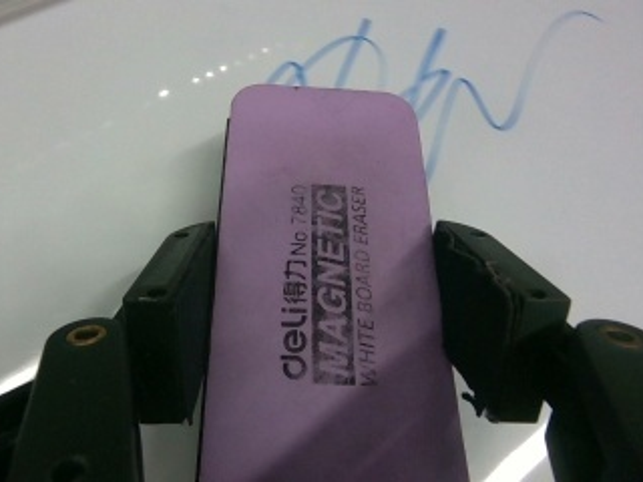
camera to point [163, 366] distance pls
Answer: 68 mm
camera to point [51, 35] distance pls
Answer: 151 mm
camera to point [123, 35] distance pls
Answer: 155 mm
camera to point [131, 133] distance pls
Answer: 138 mm
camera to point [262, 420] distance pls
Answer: 74 mm
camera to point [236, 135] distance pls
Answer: 97 mm
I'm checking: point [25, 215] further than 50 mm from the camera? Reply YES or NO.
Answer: YES
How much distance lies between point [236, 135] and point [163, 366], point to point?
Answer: 53 mm
